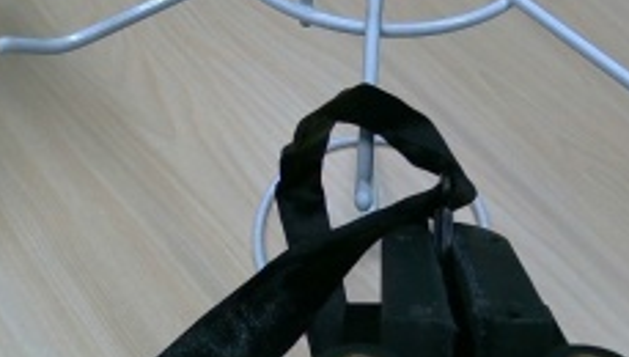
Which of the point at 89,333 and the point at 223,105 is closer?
the point at 89,333

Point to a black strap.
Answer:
[347, 215]

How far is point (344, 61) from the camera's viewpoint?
41.1 centimetres

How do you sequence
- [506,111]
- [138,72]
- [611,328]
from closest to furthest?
1. [611,328]
2. [506,111]
3. [138,72]

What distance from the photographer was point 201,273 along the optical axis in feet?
1.104

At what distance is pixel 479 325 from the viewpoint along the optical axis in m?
0.075

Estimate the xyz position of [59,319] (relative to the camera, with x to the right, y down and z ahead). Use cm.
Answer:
(-13.4, 7.6, 32.6)

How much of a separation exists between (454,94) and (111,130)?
0.219 metres

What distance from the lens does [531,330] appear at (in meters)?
0.074

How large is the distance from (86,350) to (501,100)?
0.290 metres

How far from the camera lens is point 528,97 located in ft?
1.284

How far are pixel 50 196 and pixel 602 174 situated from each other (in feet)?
1.094

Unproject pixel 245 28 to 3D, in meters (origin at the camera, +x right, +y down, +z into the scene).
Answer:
(-0.045, -0.101, 0.429)

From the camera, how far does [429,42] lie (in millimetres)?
418

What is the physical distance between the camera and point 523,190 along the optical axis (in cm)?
35.5

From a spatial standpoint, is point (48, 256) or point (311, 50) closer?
point (48, 256)

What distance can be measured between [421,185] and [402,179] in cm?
1.2

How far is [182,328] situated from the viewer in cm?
32.0
